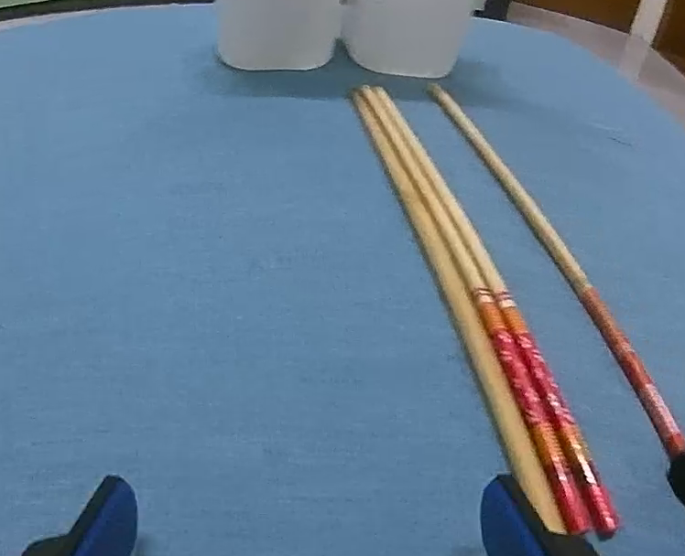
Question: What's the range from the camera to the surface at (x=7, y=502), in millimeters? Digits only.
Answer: 121

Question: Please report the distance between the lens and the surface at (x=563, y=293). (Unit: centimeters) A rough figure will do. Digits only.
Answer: 21

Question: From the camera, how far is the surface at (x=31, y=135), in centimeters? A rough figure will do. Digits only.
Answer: 24

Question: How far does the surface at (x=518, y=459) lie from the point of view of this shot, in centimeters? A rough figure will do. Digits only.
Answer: 15

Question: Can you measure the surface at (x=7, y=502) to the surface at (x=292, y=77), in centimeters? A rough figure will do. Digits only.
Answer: 25

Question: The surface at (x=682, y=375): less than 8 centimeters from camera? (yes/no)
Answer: No

